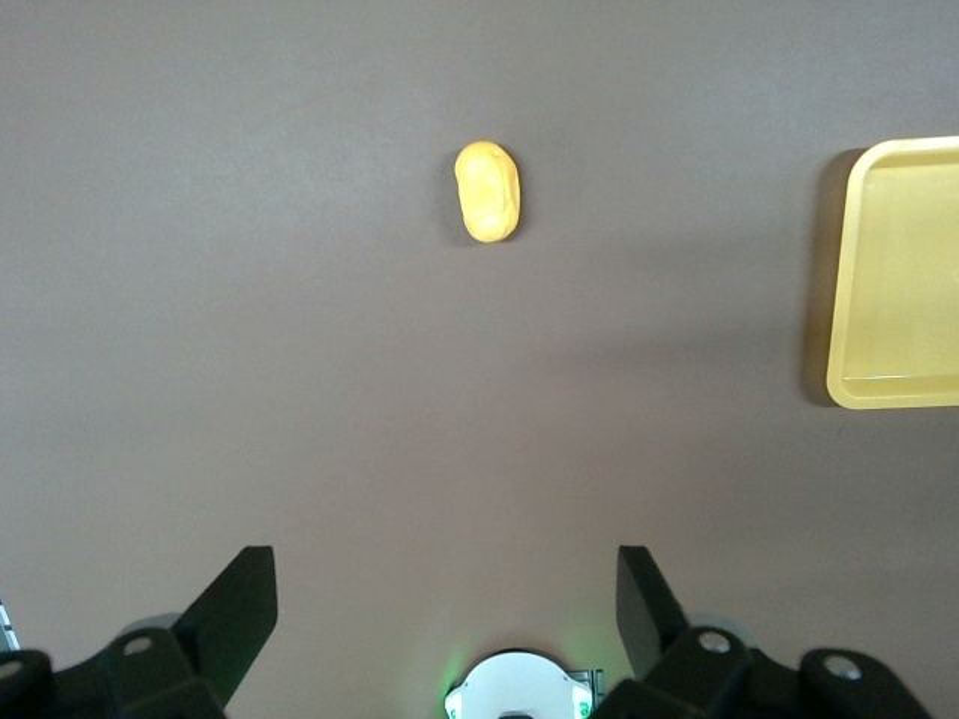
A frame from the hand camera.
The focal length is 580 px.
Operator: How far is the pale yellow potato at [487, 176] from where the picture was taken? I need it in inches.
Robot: 20.1 in
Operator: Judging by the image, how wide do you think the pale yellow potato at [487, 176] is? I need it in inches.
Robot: 2.2 in
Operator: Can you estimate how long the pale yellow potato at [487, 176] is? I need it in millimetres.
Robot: 88 mm
